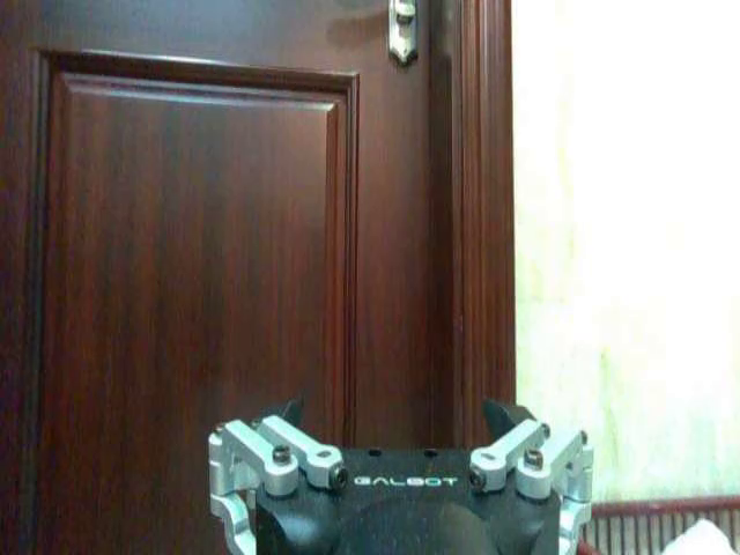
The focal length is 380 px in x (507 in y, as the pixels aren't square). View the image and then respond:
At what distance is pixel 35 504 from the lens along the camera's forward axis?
49.1 cm

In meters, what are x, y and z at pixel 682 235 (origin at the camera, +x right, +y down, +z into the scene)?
(0.430, -0.049, 0.519)

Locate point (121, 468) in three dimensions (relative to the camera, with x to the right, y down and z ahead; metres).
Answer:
(-0.341, 0.190, 0.506)

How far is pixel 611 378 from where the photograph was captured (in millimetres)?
500

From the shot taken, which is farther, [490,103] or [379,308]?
[379,308]

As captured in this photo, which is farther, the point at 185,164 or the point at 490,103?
the point at 185,164

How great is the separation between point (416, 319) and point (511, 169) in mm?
206

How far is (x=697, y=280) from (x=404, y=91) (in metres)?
0.46

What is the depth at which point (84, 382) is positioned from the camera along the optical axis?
0.50m

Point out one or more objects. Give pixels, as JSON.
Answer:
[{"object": "towel", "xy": [705, 541]}]

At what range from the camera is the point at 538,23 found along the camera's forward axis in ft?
1.67

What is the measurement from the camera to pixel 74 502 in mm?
496

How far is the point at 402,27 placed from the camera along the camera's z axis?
571mm

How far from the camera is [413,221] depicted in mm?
571

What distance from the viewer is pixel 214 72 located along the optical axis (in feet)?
1.77

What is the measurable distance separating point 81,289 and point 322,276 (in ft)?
1.06

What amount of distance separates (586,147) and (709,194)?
7.42 inches
